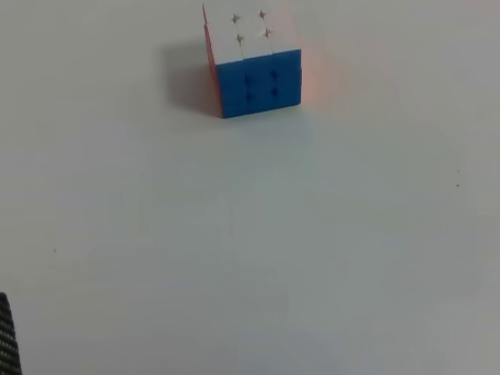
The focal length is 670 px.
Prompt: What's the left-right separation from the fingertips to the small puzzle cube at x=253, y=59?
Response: Probably 1.0 centimeters to the left.

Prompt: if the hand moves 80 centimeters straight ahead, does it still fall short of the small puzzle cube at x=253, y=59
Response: no

